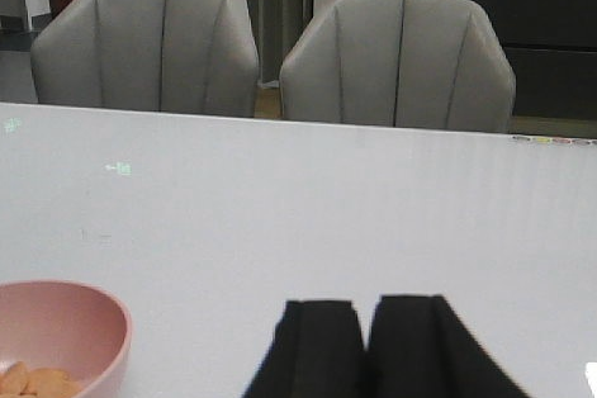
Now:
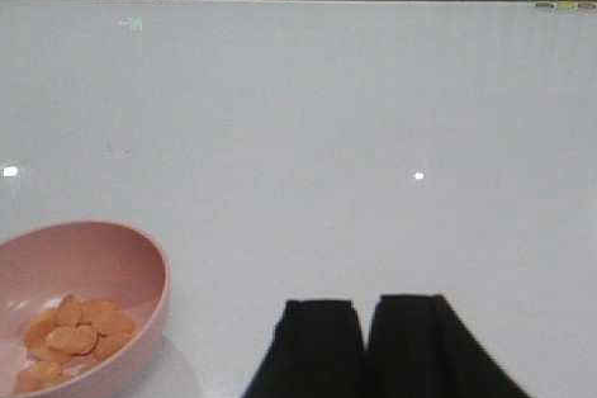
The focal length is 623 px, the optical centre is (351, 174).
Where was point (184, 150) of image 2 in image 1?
[161, 238]
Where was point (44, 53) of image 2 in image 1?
[32, 150]
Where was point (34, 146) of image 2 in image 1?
[6, 227]
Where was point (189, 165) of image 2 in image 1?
[164, 251]
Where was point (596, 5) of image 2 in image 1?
[570, 141]
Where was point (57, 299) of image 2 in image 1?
[5, 364]
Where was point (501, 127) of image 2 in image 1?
[484, 234]
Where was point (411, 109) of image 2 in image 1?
[394, 214]
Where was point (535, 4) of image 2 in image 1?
[512, 137]
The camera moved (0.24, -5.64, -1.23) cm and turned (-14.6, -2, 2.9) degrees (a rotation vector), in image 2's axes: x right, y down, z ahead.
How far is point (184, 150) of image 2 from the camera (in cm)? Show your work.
Match in image 1: (161, 238)
Lens distortion: small
Corrected for the turn = (161, 238) rotated by (14.6, 2, -2.9) degrees = (183, 87)
Shift in y = 87 - 150 = -63 px
Pixels from centre = 87 - 174 = -87 px
Depth = (focal length × move down - pixels from centre × move ahead) / shift = (623 × (-5.64) - (-87) × (-1.23)) / (-63) = (-3513.72 - 107.01) / (-63) = -3620.73 / (-63) = 57.5 cm
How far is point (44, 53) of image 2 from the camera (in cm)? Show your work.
Match in image 1: (32, 150)
Lens distortion: small
Corrected for the turn = (32, 150) rotated by (14.6, 2, -2.9) degrees = (42, 4)
Shift in y = 4 - 53 = -49 px
Pixels from centre = 4 - 174 = -170 px
Depth = (focal length × move down - pixels from centre × move ahead) / shift = (623 × (-5.64) - (-170) × (-1.23)) / (-49) = (-3513.72 - 209.1) / (-49) = -3722.82 / (-49) = 76.0 cm
